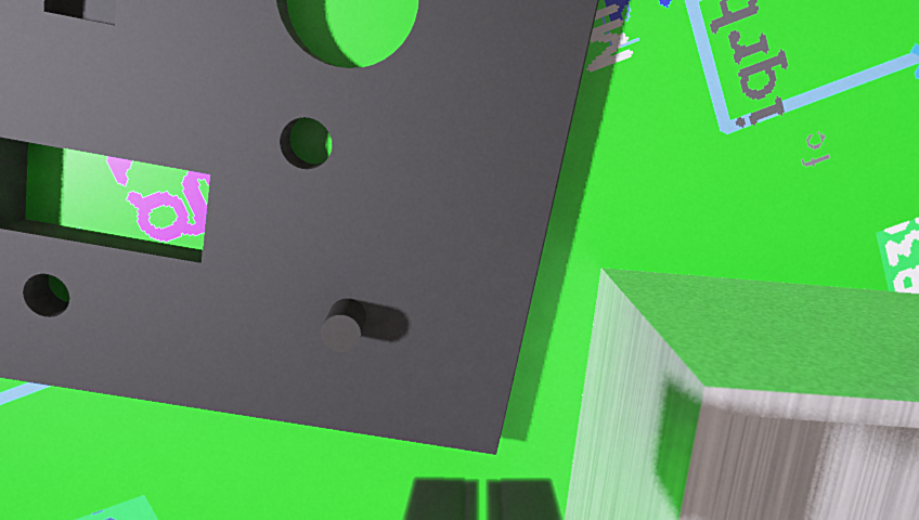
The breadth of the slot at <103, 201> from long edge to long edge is 0.9 inches.
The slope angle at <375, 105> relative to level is 0°.
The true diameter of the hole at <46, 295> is 0.5 inches.
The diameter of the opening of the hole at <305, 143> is 0.5 inches.
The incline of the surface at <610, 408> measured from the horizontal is 90°.
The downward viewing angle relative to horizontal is 75°.
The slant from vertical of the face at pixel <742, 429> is 90°.
